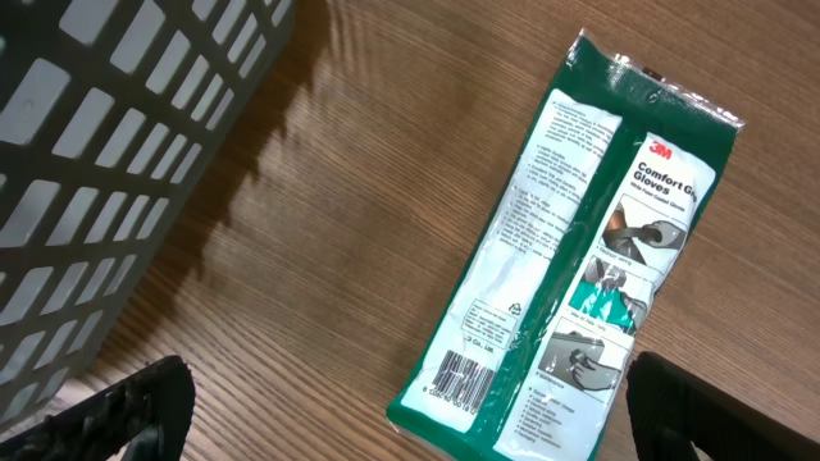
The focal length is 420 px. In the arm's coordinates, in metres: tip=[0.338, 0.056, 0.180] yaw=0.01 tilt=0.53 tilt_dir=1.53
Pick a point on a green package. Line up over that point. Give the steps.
Green package: pixel (505, 397)
Where the gripper would land: (400, 301)
Offset right in the picture ≈ 0.068 m
Offset up in the picture ≈ -0.060 m
Picture right, in the arm's axes = (cos(yaw), sin(yaw)) = (cos(0.01), sin(0.01)) = (1.000, 0.010)
Picture up, in the arm's axes = (-sin(yaw), cos(yaw)) = (-0.010, 1.000)
Move = offset right × picture right + offset up × picture up = 0.068 × (1.000, 0.010) + (-0.060) × (-0.010, 1.000) = (0.069, -0.059) m
Target = tip + move = (0.338, 0.056) + (0.069, -0.059) = (0.407, -0.003) m
Length of the move = √(0.069² + (-0.059)²) = 0.091 m
Lined up before the move (within 0.02 m)? 0.091 ≥ 0.02, so no
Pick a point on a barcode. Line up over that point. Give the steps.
Barcode: pixel (463, 379)
Where the gripper would land: (400, 301)
Offset right in the picture ≈ 0.041 m
Offset up in the picture ≈ -0.048 m
Picture right, in the arm's axes = (cos(yaw), sin(yaw)) = (cos(0.01), sin(0.01)) = (1.000, 0.010)
Picture up, in the arm's axes = (-sin(yaw), cos(yaw)) = (-0.010, 1.000)
Move = offset right × picture right + offset up × picture up = 0.041 × (1.000, 0.010) + (-0.048) × (-0.010, 1.000) = (0.041, -0.048) m
Target = tip + move = (0.338, 0.056) + (0.041, -0.048) = (0.379, 0.008) m
Length of the move = √(0.041² + (-0.048)²) = 0.063 m
Lined up before the move (within 0.02 m)? 0.063 ≥ 0.02, so no
